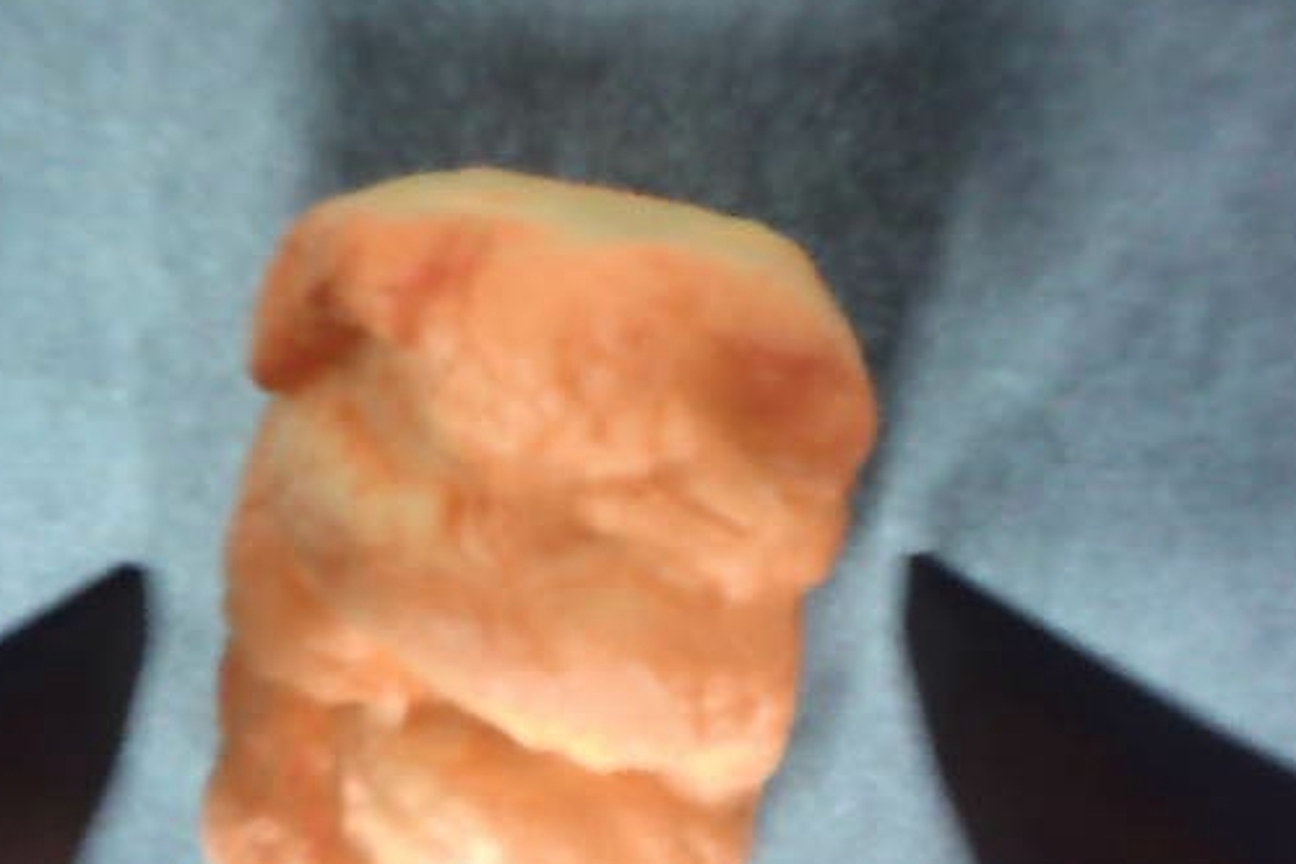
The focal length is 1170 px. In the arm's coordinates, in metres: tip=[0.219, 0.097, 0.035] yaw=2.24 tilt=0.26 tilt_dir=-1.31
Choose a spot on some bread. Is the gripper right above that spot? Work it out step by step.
Bread: at (542, 605)
Where the gripper would land: (532, 595)
Gap right in the picture: about 0.007 m
Gap up in the picture: about 0.017 m
Picture right, in the arm's axes = (cos(yaw), sin(yaw)) = (cos(2.24), sin(2.24)) = (-0.620, 0.784)
Picture up, in the arm's axes = (-sin(yaw), cos(yaw)) = (-0.784, -0.620)
Move = gap right * picture right + gap up * picture up = 0.007 * (-0.620, 0.784) + 0.017 * (-0.784, -0.620) = (-0.018, -0.005) m
New position = tip + move = (0.219, 0.097) + (-0.018, -0.005) = (0.201, 0.092) m
Length of the move = sqrt((-0.018)^2 + (-0.005)^2) = 0.019 m
Lined up (within 0.02 m)? 0.019 < 0.02, so yes
